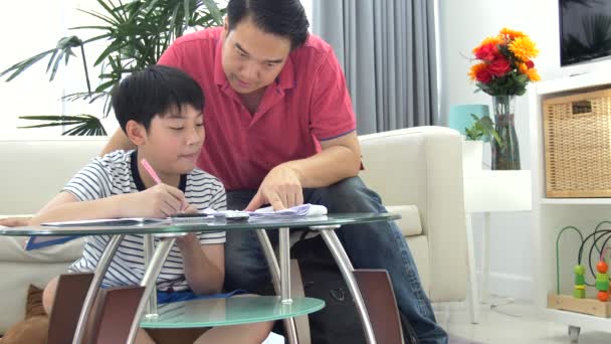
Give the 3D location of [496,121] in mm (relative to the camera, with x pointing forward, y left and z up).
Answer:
(2918, -765, 203)

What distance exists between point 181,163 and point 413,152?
111 centimetres

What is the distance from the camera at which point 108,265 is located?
106 centimetres

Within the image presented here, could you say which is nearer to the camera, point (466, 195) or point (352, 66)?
point (466, 195)

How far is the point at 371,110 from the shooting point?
3664 millimetres

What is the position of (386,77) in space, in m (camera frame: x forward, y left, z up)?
(3.79, -0.42, 0.49)

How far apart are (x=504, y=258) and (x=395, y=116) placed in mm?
909

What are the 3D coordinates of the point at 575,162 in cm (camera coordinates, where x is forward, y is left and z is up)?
(236, -87, 3)

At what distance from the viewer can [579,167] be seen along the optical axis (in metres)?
2.35

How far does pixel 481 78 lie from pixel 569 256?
0.76 m

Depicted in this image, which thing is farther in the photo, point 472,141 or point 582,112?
point 472,141

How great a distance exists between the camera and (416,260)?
7.27 ft

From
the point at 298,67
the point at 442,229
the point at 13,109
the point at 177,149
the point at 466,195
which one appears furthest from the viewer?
the point at 13,109

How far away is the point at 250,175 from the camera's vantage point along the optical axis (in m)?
1.67

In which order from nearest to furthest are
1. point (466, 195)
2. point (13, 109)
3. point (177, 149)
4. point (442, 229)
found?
point (177, 149), point (442, 229), point (466, 195), point (13, 109)

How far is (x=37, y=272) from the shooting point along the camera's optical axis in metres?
2.01

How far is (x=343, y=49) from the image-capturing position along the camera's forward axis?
364cm

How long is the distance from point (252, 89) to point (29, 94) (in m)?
2.39

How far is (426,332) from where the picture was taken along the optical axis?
143cm

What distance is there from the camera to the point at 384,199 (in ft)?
8.12

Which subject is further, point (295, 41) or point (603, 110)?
point (603, 110)

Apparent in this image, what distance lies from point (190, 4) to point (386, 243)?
55.6 inches

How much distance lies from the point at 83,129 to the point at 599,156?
1797 mm
